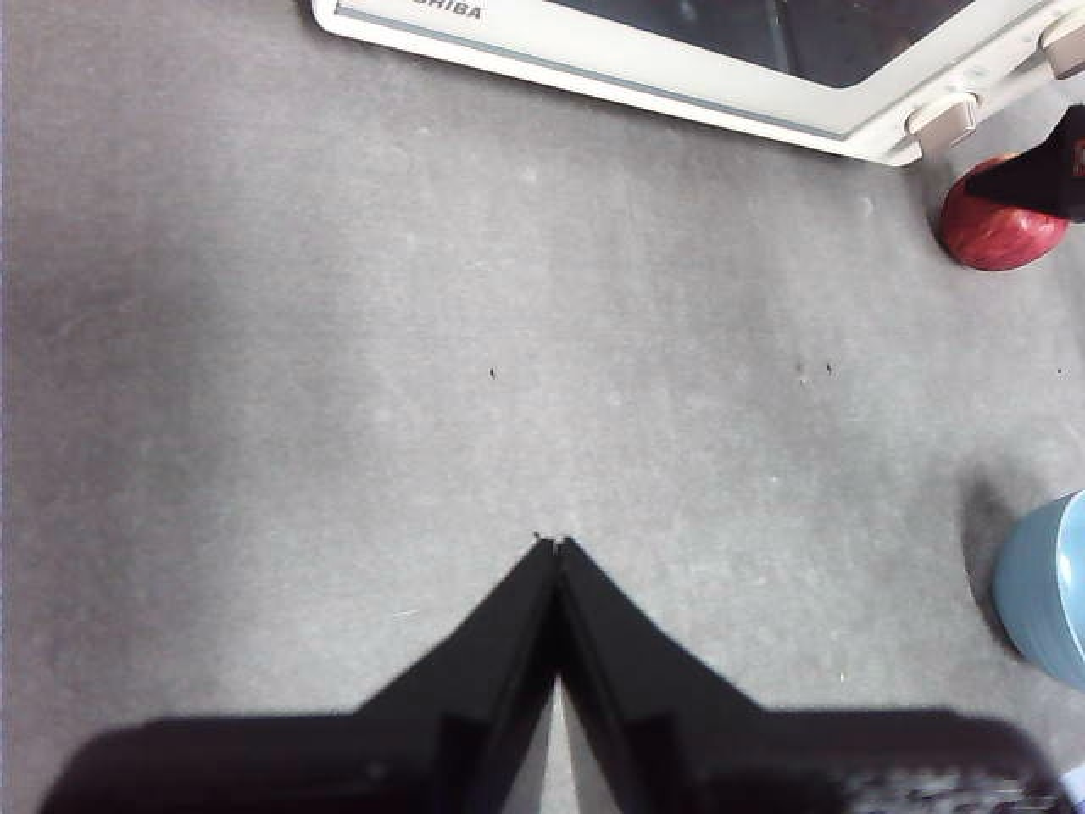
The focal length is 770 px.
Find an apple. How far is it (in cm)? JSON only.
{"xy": [992, 236], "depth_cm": 51.3}
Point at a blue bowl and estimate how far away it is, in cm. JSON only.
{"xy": [1041, 558], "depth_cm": 42.7}
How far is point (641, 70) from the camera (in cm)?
36.7
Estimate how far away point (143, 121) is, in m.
0.294
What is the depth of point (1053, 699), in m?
0.475
